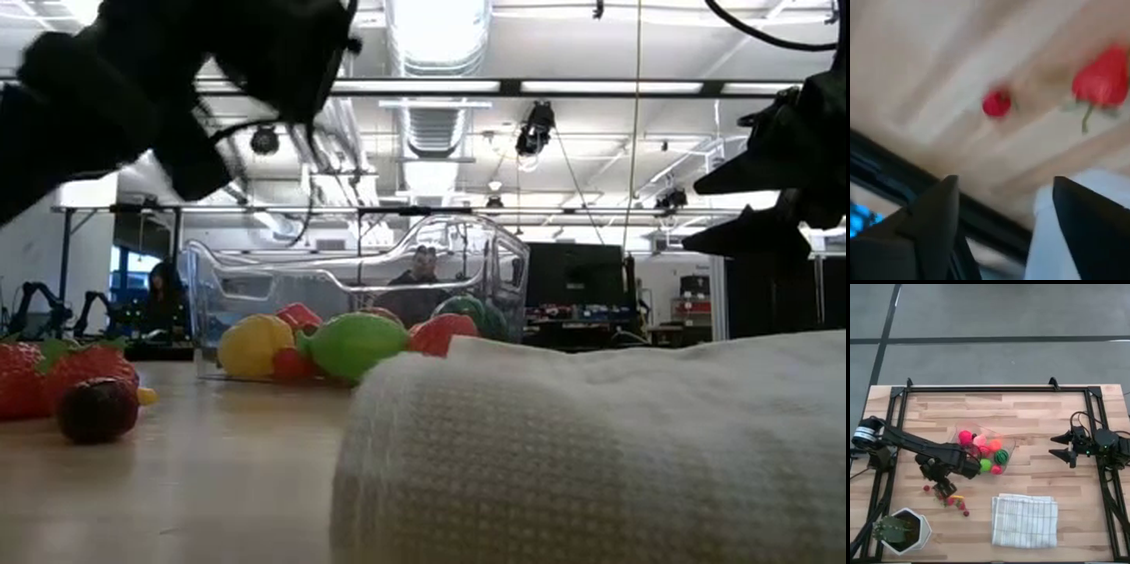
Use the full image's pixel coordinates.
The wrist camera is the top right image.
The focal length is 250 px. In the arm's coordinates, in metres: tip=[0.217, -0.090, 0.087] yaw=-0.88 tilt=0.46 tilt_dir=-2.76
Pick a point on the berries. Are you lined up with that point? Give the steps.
Berries: at (1104, 78)
Spot straight below the gripper: (1018, 75)
Offset right in the image ≈ 0.049 m
Offset up in the image ≈ 0.015 m
Image right, in the arm's axes = (cos(yaw), sin(yaw)) = (cos(-0.88), sin(-0.88)) = (0.637, -0.771)
Image up, in the arm's axes = (-sin(yaw), cos(yaw)) = (0.771, 0.637)
Move = offset right × image right + offset up × image up = 0.049 × (0.637, -0.771) + 0.015 × (0.771, 0.637) = (0.043, -0.028) m
Goal = tip + move = (0.217, -0.090) + (0.043, -0.028) = (0.260, -0.118) m
Distance to move = √(0.043² + (-0.028)²) = 0.051 m
Lined up (within 0.02 m)? 0.051 ≥ 0.02, so no
